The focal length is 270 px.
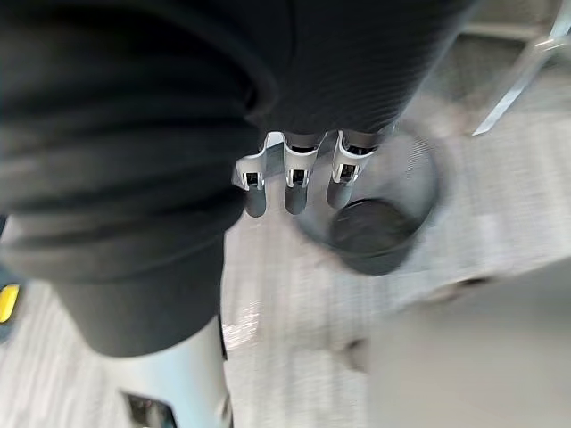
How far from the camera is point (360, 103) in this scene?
0.069 meters

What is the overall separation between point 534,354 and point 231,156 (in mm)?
175

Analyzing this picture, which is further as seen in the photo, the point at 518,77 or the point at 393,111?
the point at 518,77

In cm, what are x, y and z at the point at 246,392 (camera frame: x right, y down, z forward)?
(-6.9, 36.5, 58.8)

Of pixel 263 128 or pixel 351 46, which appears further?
pixel 263 128

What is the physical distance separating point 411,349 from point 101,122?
257 mm

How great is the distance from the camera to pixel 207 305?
0.216ft

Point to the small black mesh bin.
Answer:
(379, 224)

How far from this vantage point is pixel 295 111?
71mm

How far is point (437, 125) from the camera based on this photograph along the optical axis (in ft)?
1.932

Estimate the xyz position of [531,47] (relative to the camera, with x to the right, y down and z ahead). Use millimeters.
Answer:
(520, -365, 542)

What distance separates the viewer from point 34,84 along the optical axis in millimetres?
39

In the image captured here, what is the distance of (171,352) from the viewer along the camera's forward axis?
0.199 ft

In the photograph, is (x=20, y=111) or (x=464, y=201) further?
(x=464, y=201)

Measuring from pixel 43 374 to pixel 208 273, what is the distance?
3.961 ft

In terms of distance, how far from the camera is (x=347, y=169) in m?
0.145

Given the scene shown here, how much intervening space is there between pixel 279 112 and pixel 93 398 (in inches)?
40.30

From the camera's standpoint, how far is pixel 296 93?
0.064 m
